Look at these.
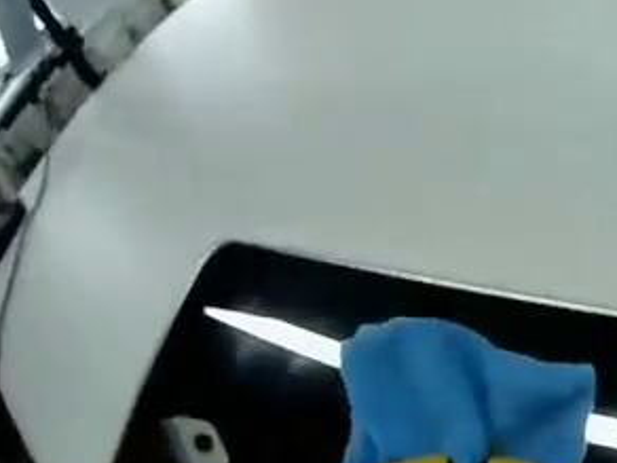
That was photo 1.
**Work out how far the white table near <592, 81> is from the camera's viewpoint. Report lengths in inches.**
7.3 in

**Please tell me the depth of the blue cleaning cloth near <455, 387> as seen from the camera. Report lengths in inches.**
4.2 in

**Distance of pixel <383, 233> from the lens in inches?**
7.5 in

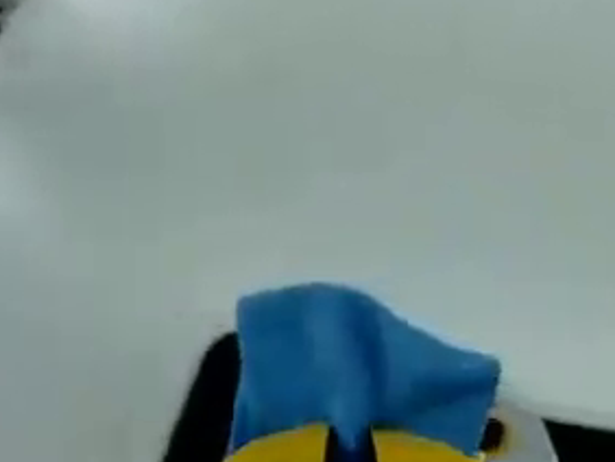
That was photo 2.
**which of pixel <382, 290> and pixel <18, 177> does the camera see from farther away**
Pixel <18, 177>

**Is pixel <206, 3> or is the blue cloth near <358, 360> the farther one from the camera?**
Pixel <206, 3>

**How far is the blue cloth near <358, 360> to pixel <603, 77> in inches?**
5.9 in

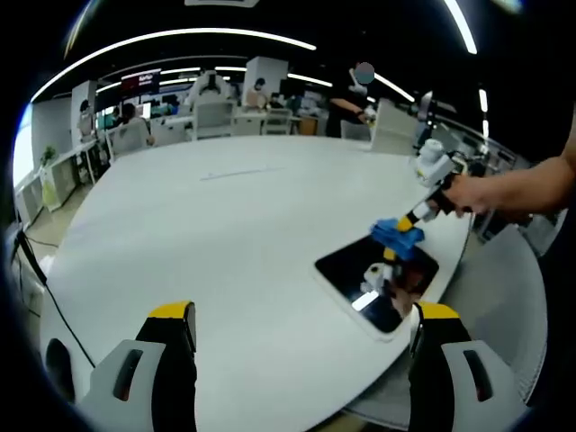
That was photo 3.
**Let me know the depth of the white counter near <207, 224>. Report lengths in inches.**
13.4 in

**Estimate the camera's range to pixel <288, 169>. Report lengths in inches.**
25.3 in

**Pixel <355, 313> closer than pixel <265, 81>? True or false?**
True

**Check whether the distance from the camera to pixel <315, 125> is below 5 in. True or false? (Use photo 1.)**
False

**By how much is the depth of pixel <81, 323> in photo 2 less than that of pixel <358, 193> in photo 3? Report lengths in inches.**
14.2 in

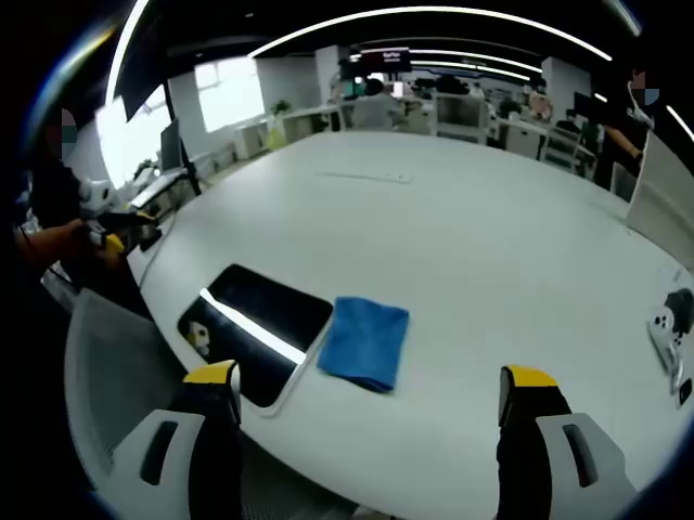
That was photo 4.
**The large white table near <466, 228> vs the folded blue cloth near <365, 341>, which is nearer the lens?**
The folded blue cloth

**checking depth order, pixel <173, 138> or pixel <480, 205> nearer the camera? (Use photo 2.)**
Pixel <480, 205>

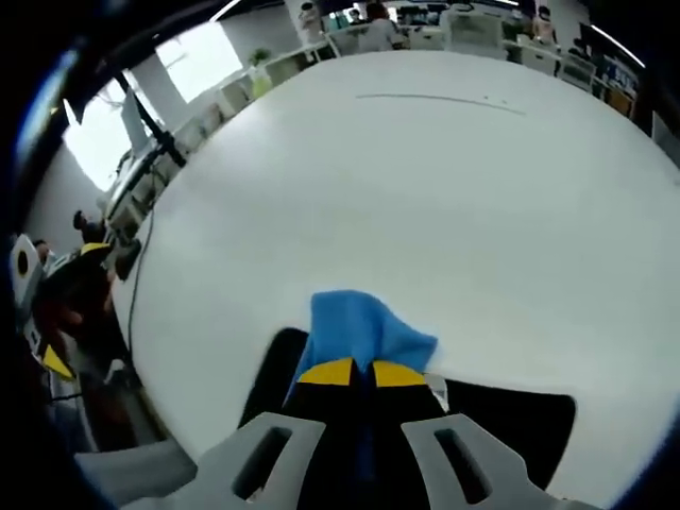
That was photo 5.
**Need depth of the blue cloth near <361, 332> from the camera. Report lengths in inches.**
4.5 in

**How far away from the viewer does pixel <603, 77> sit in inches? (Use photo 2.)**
6.1 in

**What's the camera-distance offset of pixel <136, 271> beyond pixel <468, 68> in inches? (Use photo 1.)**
1.5 in

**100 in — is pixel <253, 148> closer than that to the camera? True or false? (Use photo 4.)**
False

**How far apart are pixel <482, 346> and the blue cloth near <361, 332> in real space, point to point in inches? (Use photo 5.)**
3.1 in

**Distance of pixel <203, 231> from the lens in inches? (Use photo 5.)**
9.9 in

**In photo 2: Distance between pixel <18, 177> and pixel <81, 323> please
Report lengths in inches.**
5.9 in

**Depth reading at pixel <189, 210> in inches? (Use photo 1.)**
11.0 in

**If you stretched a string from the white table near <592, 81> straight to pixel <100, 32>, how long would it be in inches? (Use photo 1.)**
190.5 in

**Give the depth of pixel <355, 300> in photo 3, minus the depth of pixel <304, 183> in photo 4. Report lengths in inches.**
-14.0 in

